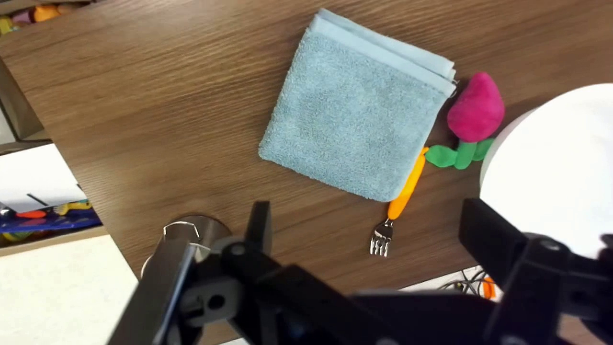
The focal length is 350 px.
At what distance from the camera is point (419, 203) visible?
1.466ft

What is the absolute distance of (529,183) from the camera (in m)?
0.408

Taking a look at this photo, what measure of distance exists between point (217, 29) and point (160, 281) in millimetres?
307

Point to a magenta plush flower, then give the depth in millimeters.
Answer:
[474, 119], 353 millimeters

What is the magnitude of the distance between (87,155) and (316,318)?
39.3 cm

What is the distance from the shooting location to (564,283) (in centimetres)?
9.1

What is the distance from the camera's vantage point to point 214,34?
0.348m

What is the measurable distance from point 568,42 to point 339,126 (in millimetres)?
263

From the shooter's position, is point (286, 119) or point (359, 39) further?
point (286, 119)

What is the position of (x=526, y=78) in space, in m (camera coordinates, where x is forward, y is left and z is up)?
(0.391, -0.245, 0.106)

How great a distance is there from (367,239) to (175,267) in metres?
0.384

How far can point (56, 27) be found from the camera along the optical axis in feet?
1.095

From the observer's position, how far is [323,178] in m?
0.399

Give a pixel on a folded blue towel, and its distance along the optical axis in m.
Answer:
(357, 112), 0.373 m

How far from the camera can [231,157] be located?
0.400 meters

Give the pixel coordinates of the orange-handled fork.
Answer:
(401, 201)

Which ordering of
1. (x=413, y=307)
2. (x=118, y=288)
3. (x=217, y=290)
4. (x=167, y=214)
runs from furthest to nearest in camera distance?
(x=118, y=288) → (x=167, y=214) → (x=217, y=290) → (x=413, y=307)

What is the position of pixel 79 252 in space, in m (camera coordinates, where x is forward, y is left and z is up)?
(1.275, 0.820, -0.286)

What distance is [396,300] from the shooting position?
0.093 m

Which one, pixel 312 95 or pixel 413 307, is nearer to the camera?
pixel 413 307
